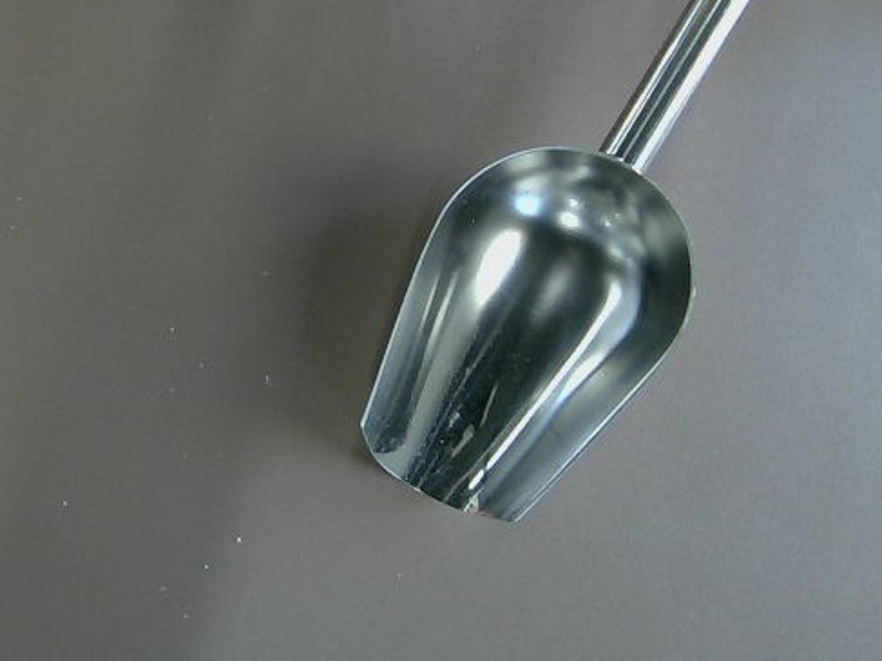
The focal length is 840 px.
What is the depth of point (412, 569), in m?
0.328
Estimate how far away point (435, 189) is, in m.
0.345
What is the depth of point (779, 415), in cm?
33.8
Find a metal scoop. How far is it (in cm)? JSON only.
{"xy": [549, 294], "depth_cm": 31.9}
